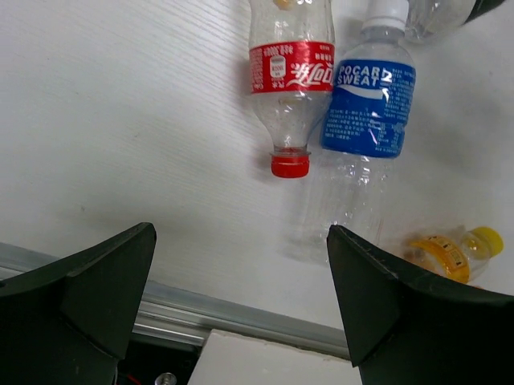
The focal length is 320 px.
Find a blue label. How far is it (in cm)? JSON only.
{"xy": [366, 119], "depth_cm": 22.3}
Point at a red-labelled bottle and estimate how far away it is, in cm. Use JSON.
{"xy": [291, 32], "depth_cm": 19.8}
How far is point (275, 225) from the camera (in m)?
0.291
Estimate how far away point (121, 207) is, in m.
0.254
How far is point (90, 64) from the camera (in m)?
0.224
